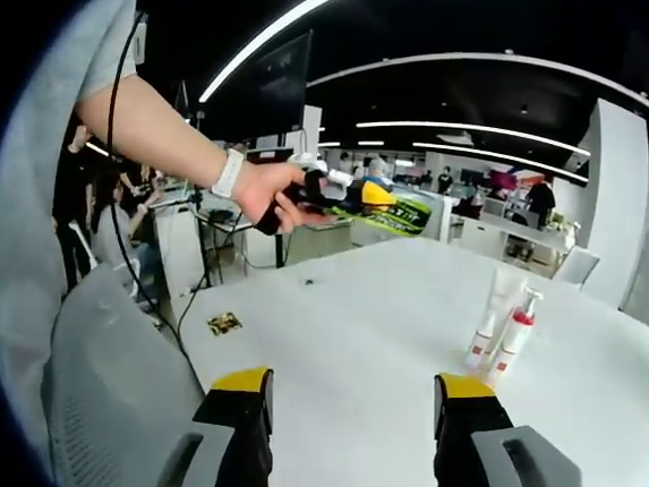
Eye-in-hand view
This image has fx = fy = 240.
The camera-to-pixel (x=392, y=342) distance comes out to 0.40 metres.
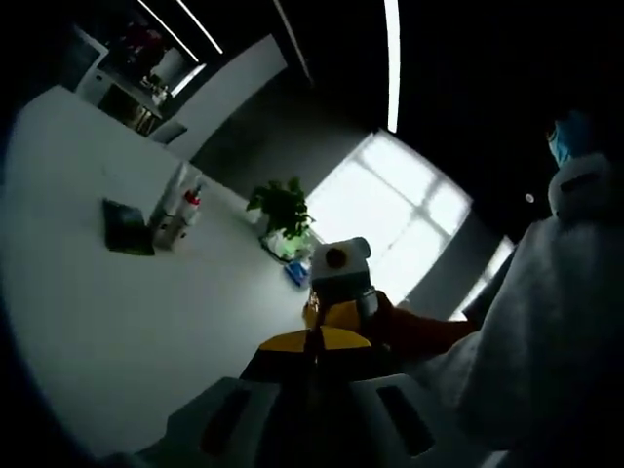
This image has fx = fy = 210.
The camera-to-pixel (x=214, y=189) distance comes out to 1.12 metres.
